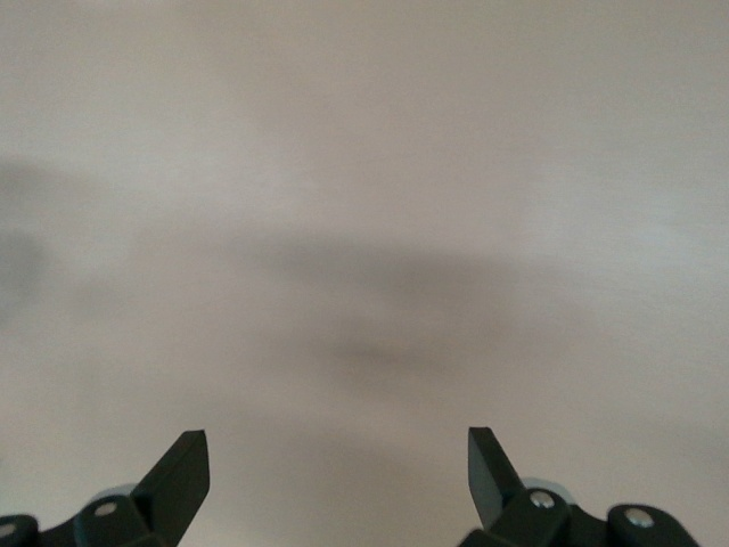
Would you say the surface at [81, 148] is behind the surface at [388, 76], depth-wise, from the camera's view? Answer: Yes.
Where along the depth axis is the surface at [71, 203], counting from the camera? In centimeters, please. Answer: I'd estimate 49.0 cm.
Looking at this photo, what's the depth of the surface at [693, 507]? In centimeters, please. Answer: The depth is 30.7 cm.
